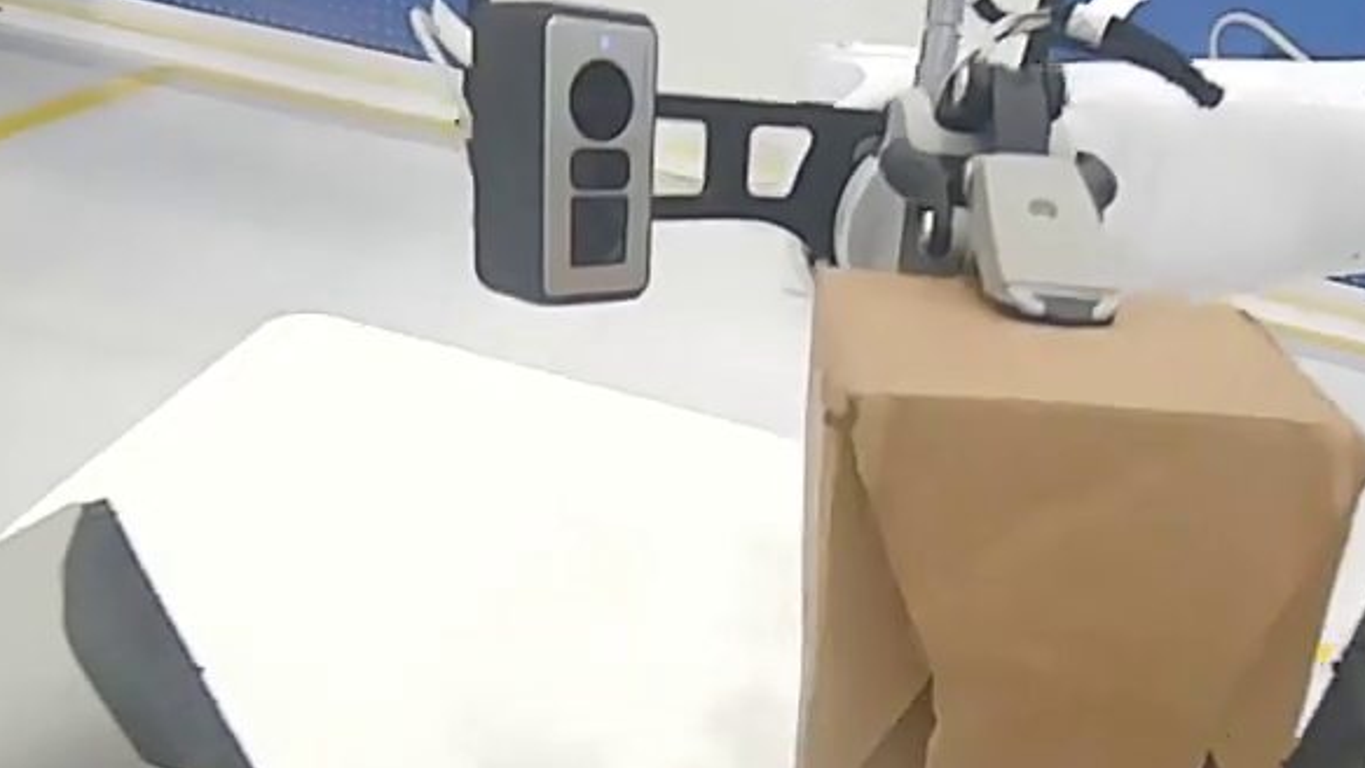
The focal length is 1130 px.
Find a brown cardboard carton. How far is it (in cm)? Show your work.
Position in the image: (1075, 551)
Opposite edges: (806, 559), (1329, 603)
Apparent size = √((1329 − 806)² + (603 − 559)²) = 525 px
Actual size ≈ 7.7 cm
Depth = focal length × actual size ÷ apparent size = 1130 × 7.7 ÷ 525 = 16.6 cm
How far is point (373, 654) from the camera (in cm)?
45.8
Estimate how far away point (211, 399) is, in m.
0.580
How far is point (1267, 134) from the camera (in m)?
0.362
